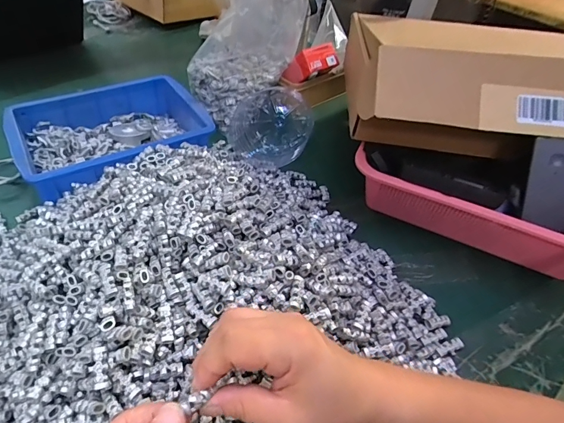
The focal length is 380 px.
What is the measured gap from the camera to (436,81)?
401 mm

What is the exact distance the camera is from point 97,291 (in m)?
0.308

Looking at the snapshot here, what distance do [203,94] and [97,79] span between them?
27.1 cm

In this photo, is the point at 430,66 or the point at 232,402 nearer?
the point at 232,402

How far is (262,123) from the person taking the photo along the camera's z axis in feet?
1.911

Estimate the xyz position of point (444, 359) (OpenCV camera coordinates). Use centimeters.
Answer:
(15.2, 14.1, 37.4)

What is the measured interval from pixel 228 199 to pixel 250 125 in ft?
0.821

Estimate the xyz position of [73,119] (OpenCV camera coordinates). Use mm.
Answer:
(-316, -139, 540)

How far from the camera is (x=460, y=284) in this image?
44.9 cm

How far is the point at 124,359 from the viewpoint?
0.278 m

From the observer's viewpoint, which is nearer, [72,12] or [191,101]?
[191,101]

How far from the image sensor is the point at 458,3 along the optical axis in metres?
1.282

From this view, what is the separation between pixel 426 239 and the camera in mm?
504

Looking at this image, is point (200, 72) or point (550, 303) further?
point (200, 72)

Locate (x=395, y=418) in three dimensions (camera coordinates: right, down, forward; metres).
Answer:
(0.067, 0.125, 0.234)

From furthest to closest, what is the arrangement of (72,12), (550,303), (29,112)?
(72,12)
(29,112)
(550,303)

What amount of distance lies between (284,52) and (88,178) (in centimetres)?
38.2

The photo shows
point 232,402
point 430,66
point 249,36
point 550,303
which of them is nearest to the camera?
point 232,402

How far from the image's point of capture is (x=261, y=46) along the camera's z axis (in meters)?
0.641

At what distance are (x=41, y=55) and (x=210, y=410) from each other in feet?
2.711

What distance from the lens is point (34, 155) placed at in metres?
0.470

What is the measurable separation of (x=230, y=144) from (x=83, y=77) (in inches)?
15.03

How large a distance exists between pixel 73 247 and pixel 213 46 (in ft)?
1.420
